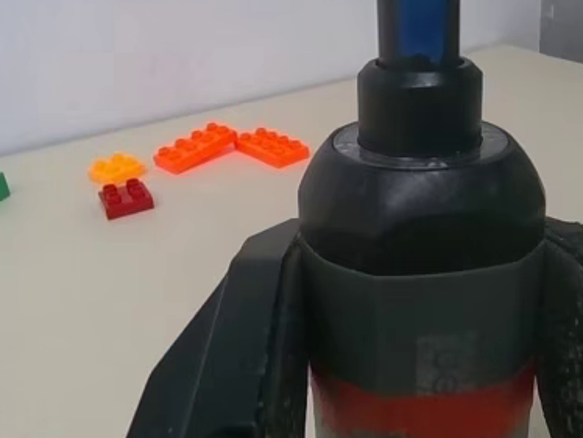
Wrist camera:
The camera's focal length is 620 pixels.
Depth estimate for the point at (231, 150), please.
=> The point at (231, 150) is at a depth of 530 mm.
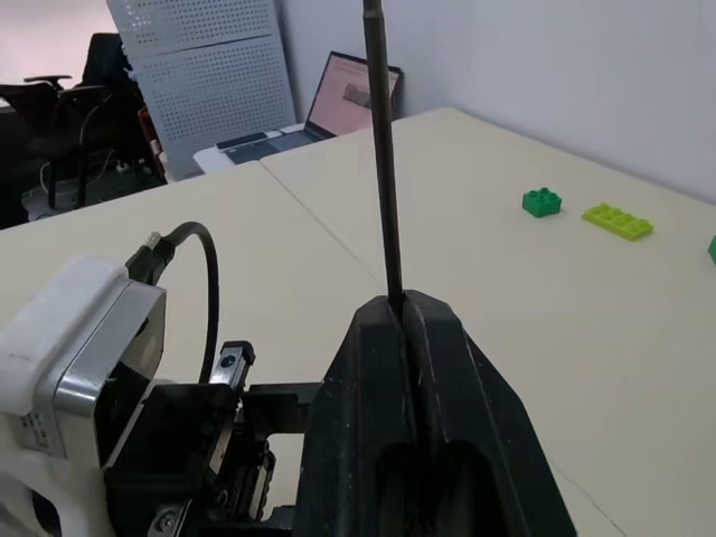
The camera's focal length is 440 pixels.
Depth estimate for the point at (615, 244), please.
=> The point at (615, 244) is at a depth of 463 mm.
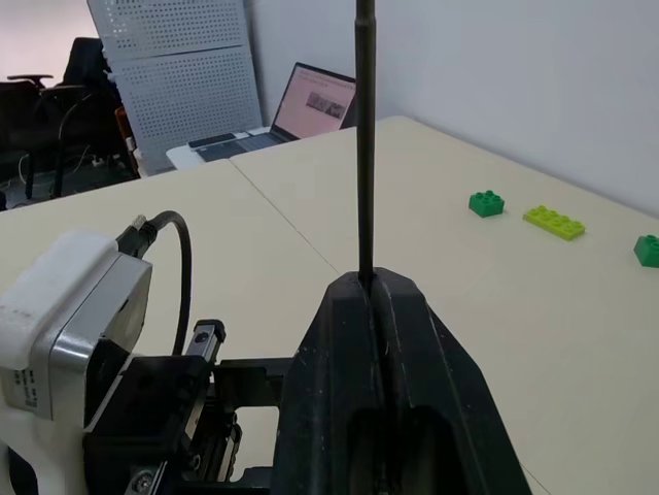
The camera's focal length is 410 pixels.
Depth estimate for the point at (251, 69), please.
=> The point at (251, 69) is at a depth of 1388 mm.
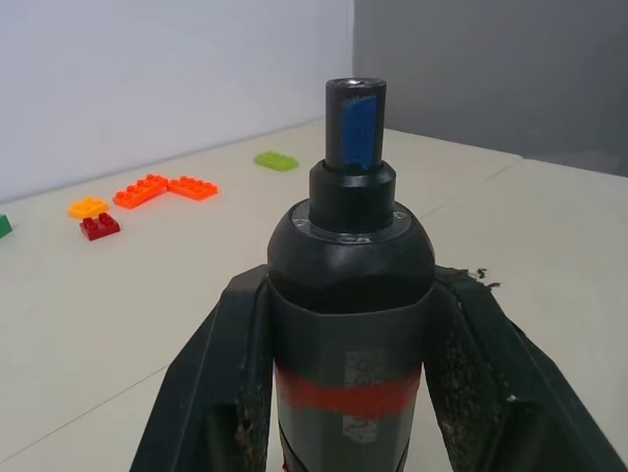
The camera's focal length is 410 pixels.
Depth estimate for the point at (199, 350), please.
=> The point at (199, 350) is at a depth of 67 mm.
